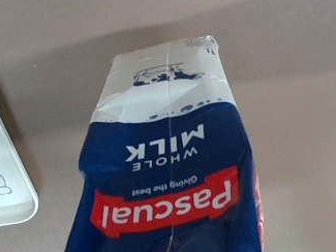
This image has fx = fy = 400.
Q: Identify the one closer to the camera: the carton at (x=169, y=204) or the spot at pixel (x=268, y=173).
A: The carton at (x=169, y=204)
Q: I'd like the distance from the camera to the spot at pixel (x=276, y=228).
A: 50.5 cm
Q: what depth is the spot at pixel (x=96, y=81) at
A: 38.6 cm
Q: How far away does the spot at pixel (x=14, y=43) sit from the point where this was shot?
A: 36.4 cm
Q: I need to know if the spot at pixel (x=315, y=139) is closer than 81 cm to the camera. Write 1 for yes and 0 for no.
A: 1
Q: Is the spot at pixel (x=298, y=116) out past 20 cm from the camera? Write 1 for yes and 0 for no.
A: 1
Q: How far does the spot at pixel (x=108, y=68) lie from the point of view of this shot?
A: 37.8 cm
